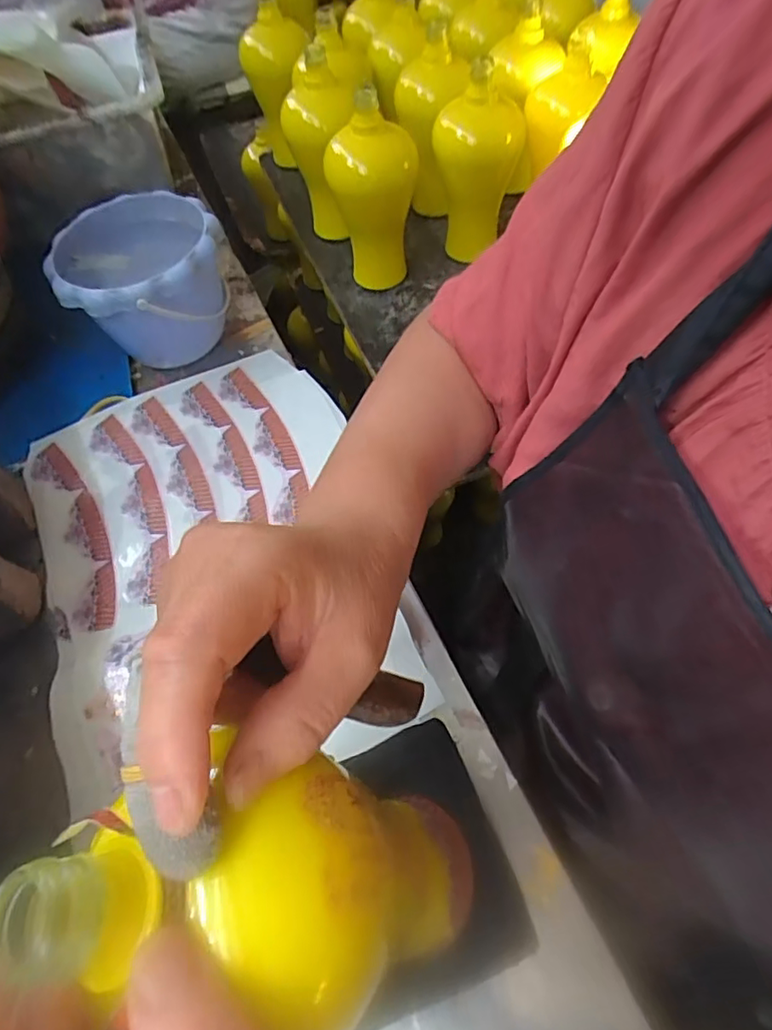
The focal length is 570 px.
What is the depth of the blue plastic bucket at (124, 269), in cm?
57.0
